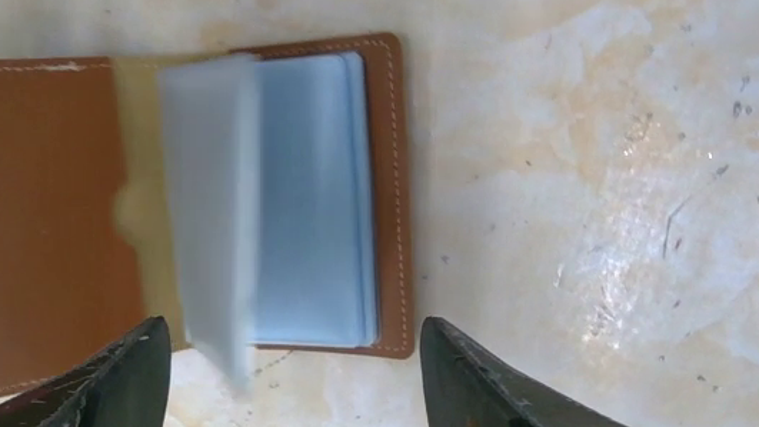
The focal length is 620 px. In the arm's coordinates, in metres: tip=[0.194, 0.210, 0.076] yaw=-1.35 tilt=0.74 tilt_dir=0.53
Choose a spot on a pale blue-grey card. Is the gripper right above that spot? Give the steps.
Pale blue-grey card: pixel (312, 216)
Spot straight below the gripper: (340, 282)
Offset right in the image ≈ -0.009 m
Offset up in the image ≈ 0.022 m
Image right, in the arm's axes = (cos(yaw), sin(yaw)) = (cos(-1.35), sin(-1.35)) = (0.219, -0.976)
Image up, in the arm's axes = (-sin(yaw), cos(yaw)) = (0.976, 0.219)
Move = offset right × image right + offset up × image up = -0.009 × (0.219, -0.976) + 0.022 × (0.976, 0.219) = (0.020, 0.014) m
Goal = tip + move = (0.194, 0.210) + (0.020, 0.014) = (0.214, 0.224) m
Distance to move = √(0.020² + 0.014²) = 0.024 m
Lined up (within 0.02 m)? 0.024 ≥ 0.02, so no
